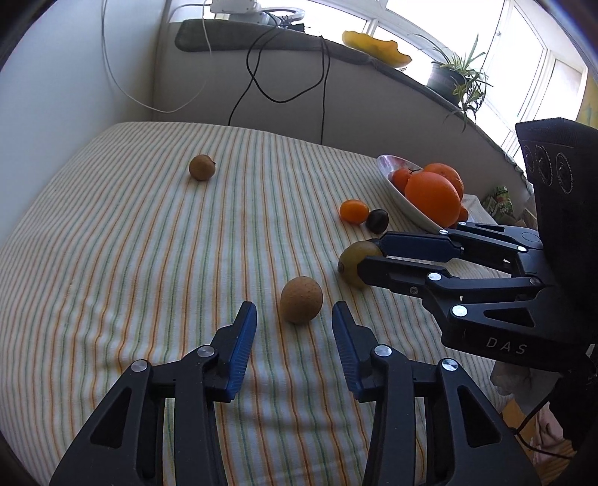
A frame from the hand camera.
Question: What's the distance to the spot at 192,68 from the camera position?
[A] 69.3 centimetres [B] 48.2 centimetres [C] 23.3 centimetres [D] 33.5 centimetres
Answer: D

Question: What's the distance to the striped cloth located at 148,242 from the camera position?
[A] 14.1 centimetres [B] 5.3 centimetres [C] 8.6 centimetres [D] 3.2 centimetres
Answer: A

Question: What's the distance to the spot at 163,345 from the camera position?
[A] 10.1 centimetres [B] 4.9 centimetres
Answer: A

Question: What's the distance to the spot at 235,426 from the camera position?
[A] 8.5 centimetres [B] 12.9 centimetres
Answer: A

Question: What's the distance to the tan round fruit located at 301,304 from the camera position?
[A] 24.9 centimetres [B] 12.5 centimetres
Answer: B

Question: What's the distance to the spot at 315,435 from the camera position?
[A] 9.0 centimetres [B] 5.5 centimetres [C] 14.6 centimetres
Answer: A

